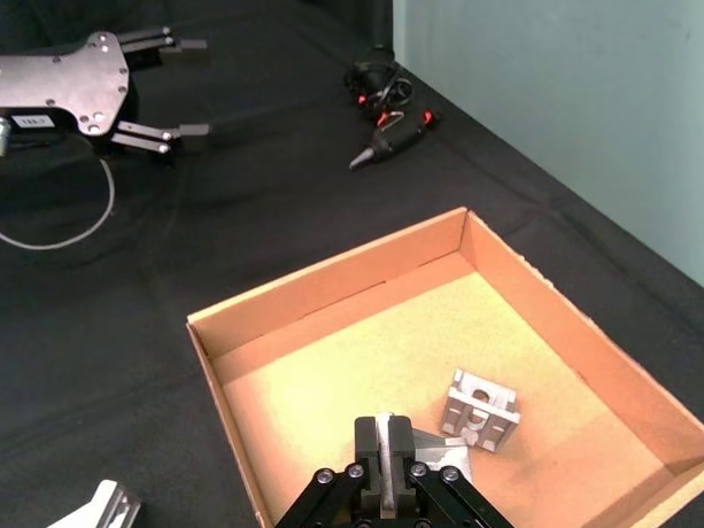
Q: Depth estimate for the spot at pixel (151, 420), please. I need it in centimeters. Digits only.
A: 25.6
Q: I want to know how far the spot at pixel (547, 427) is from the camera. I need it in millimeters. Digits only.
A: 253
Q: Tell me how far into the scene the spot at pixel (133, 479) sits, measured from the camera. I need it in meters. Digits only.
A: 0.235
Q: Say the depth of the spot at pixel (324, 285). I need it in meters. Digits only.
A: 0.295
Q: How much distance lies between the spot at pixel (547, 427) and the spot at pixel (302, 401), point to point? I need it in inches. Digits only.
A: 5.5
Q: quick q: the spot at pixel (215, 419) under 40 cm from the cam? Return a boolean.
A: True
